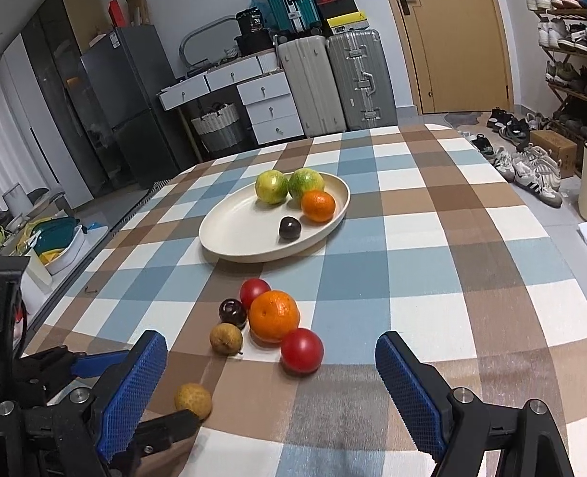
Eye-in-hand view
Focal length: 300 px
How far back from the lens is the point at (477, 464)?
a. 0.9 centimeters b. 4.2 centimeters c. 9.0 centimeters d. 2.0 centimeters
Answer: b
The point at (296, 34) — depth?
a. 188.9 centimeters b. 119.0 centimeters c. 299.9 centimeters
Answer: a
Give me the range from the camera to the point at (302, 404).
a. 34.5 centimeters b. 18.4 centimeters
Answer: b
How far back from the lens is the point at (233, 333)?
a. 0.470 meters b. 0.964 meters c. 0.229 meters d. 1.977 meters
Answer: c
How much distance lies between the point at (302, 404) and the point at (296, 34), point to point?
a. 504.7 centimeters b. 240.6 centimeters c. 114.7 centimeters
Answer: b
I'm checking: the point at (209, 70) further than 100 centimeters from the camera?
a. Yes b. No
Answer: a
